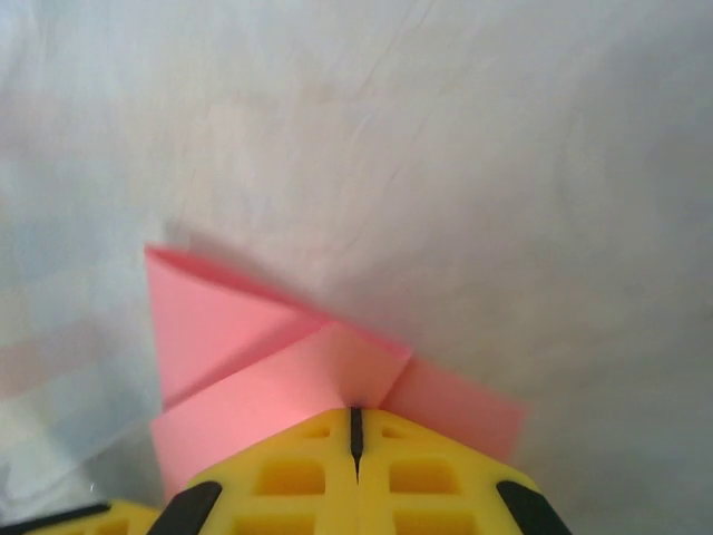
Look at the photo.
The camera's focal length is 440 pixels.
point (x=511, y=295) range from camera: 71 mm
point (x=404, y=382) observed depth: 87 mm
point (x=461, y=60) distance from lens: 65 mm
